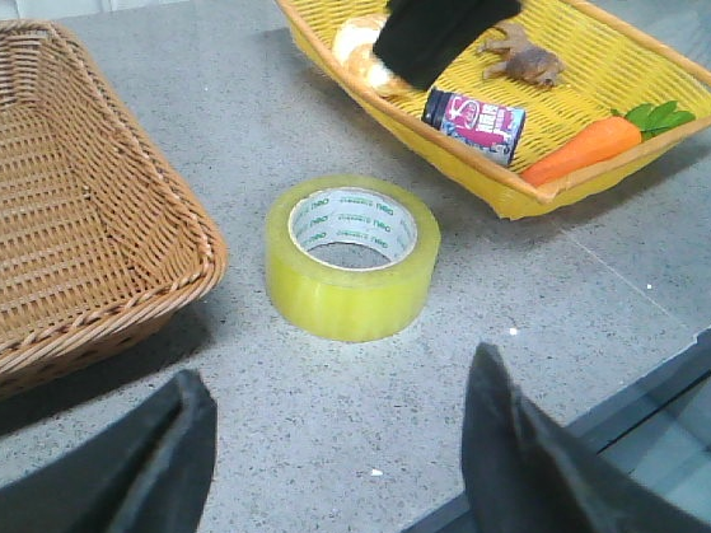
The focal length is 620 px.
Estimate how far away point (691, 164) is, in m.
0.567
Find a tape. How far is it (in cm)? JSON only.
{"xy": [336, 302], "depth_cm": 36.2}
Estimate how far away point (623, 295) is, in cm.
43.7
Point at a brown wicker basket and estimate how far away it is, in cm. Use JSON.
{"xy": [79, 241], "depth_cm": 40.8}
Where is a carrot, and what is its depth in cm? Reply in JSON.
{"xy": [604, 139], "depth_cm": 49.8}
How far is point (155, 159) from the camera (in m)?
0.391
